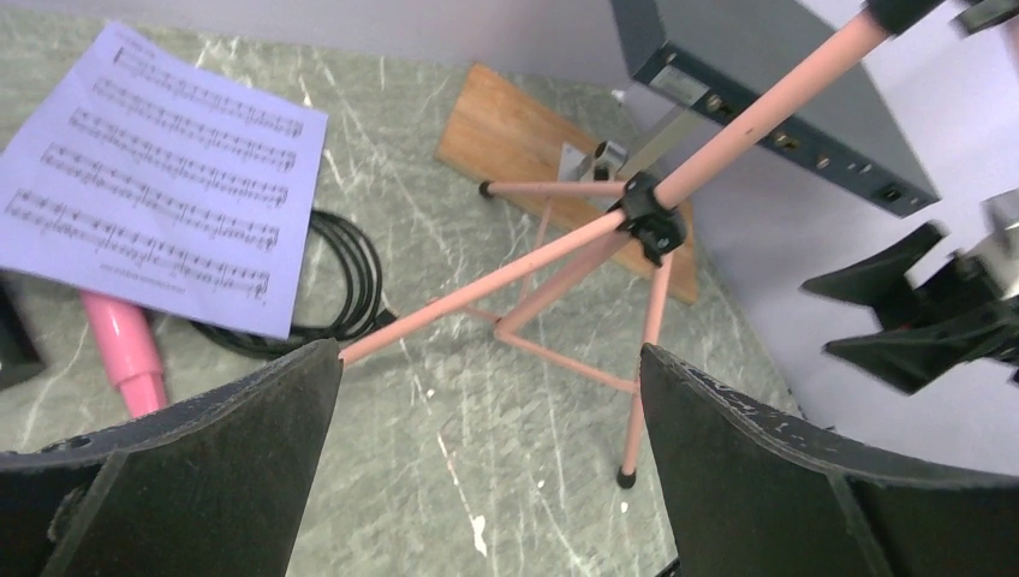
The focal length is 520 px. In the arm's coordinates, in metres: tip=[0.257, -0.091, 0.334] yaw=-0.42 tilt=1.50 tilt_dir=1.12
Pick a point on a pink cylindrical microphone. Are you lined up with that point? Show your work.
Pink cylindrical microphone: pixel (129, 354)
Where the gripper would land if lowered vertically: (281, 528)
Error right in the image: about -0.132 m
Error up in the image: about 0.093 m
Image right, in the arm's axes = (cos(yaw), sin(yaw)) = (cos(-0.42), sin(-0.42)) = (0.913, -0.408)
Image up, in the arm's axes = (-sin(yaw), cos(yaw)) = (0.408, 0.913)
Move = error right * image right + error up * image up = -0.132 * (0.913, -0.408) + 0.093 * (0.408, 0.913) = (-0.083, 0.139) m
Target = tip + move = (0.257, -0.091) + (-0.083, 0.139) = (0.174, 0.048) m
Length of the move = sqrt((-0.083)^2 + 0.139^2) = 0.162 m
Lined up (within 0.02 m)? 0.162 >= 0.02, so no
